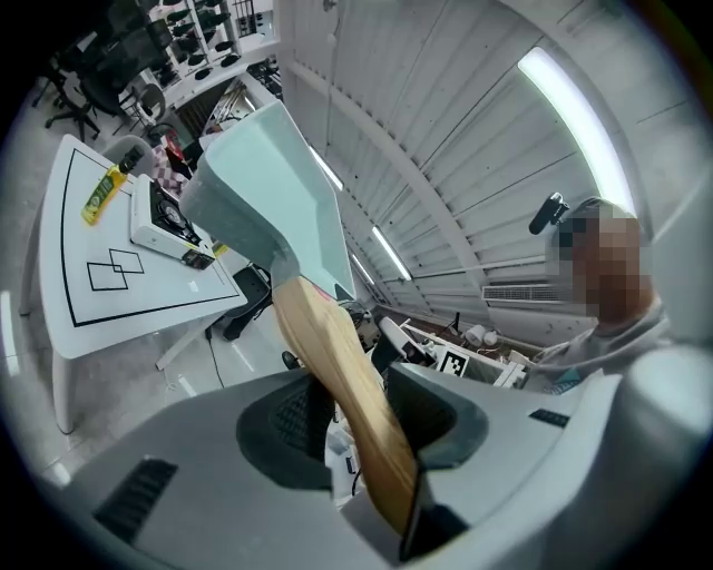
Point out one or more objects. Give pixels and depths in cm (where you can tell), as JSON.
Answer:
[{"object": "handle", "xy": [335, 372], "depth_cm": 7.9}, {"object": "stove", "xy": [164, 218]}, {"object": "pan", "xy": [263, 195]}]

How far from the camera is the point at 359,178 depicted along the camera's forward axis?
3.077m

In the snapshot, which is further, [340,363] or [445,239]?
[445,239]

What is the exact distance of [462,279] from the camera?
2481 millimetres

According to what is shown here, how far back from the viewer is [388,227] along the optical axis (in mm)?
3435

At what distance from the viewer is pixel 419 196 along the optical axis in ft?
6.235

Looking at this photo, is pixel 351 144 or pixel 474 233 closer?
pixel 474 233

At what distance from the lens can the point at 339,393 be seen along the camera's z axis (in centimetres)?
7.7

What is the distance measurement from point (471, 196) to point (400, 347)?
1.985m

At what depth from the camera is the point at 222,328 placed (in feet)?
4.868

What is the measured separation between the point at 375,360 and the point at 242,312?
1411mm

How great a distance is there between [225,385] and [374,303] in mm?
4612

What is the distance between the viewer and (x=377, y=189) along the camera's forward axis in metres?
2.877

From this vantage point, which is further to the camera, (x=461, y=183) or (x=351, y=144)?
(x=351, y=144)

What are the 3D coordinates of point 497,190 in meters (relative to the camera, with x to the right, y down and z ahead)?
(1.326, -0.892, 1.216)

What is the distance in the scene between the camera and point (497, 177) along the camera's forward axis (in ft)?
3.708

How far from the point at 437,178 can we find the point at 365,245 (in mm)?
3262

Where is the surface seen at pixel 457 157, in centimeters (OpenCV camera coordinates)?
(100.5, -129.4, 133.1)
